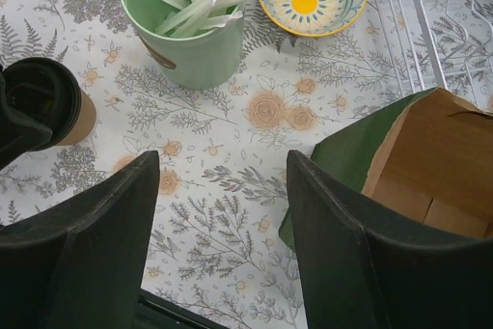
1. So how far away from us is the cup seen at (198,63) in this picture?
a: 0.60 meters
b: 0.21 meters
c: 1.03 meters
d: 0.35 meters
d
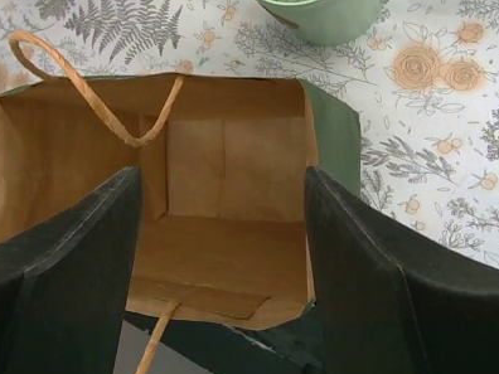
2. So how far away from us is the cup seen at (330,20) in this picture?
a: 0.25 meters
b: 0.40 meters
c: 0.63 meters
b
